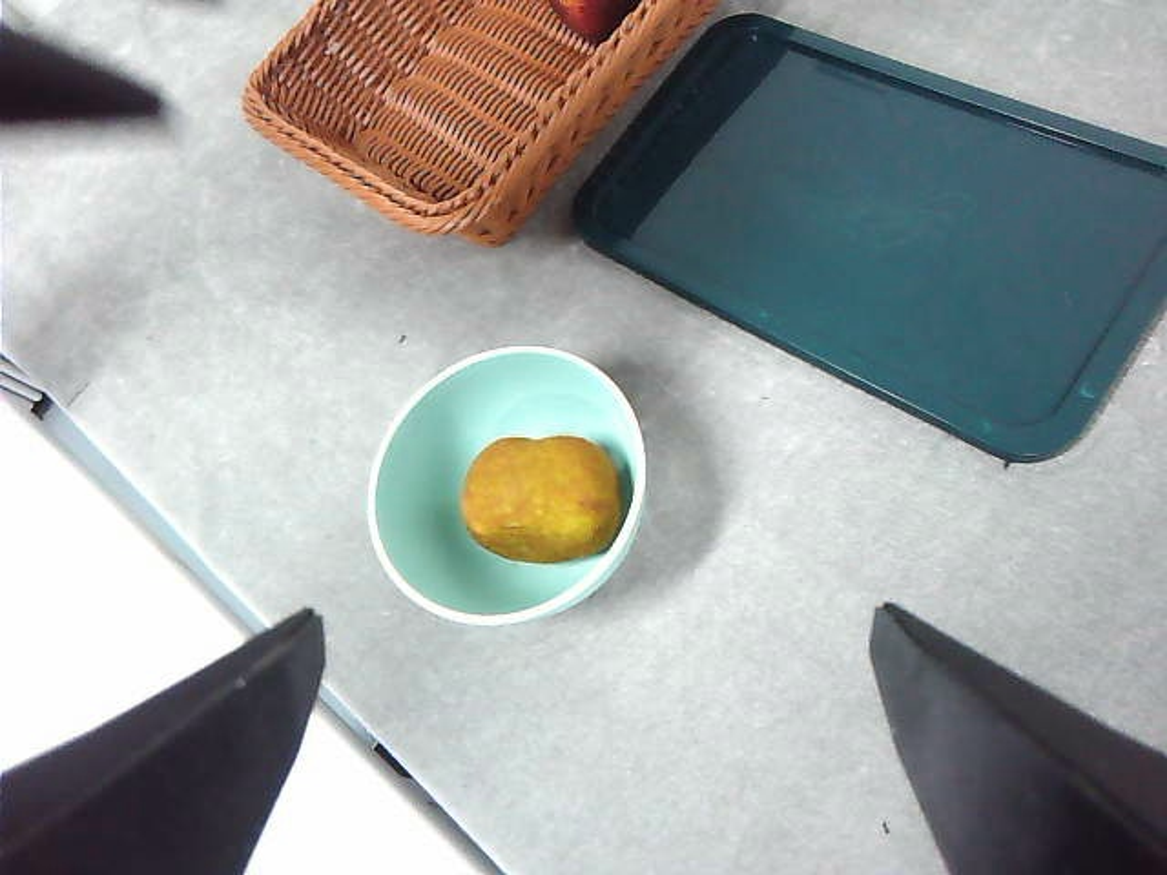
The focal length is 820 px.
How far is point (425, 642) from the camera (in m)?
0.38
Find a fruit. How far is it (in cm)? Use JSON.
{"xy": [540, 500], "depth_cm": 34.0}
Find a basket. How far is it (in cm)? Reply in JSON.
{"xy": [447, 110], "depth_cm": 49.0}
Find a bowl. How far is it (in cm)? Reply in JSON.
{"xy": [516, 391], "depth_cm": 39.0}
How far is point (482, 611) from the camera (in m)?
0.33
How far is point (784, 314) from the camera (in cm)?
38.7
